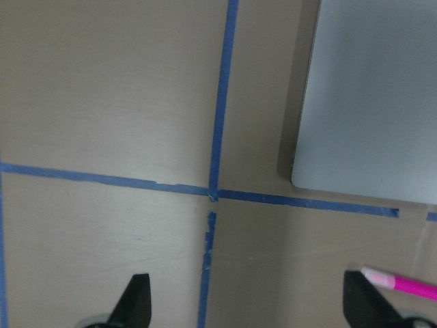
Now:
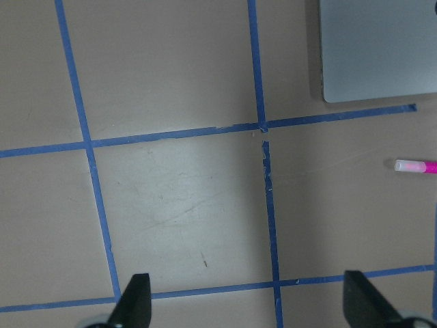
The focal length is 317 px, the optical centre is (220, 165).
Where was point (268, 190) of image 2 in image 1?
[204, 268]
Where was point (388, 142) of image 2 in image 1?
[357, 245]
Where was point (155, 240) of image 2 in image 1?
[58, 295]
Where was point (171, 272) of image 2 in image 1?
out of view
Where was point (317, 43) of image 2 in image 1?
[298, 112]
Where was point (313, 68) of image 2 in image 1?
[286, 140]
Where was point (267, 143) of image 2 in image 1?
[214, 214]
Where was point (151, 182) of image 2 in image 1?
[65, 229]
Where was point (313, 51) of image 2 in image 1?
[291, 120]
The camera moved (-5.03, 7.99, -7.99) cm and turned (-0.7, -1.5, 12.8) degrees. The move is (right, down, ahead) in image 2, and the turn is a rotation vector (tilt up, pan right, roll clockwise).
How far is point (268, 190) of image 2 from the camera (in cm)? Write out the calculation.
Match in image 1: (204, 268)
Lens distortion: small
With the camera's turn undone = (204, 268) rotated by (0.7, 1.5, -12.8) degrees = (235, 264)
Parallax in y = 264 - 190 = 74 px
Pixels from centre = 264 - 165 = 99 px
Depth = (focal length × move down - pixels from centre × move ahead) / parallax = (317 × 7.99 - 99 × (-7.99)) / 74 = (2532.83 - (-791.01)) / 74 = 3323.84 / 74 = 44.9 cm
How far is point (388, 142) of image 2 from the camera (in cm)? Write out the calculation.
Match in image 1: (357, 245)
Lens distortion: small
With the camera's turn undone = (357, 245) rotated by (0.7, 1.5, -12.8) degrees = (381, 208)
Parallax in y = 208 - 142 = 66 px
Pixels from centre = 208 - 165 = 43 px
Depth = (focal length × move down - pixels from centre × move ahead) / parallax = (317 × 7.99 - 43 × (-7.99)) / 66 = (2532.83 - (-343.57)) / 66 = 2876.4 / 66 = 43.6 cm
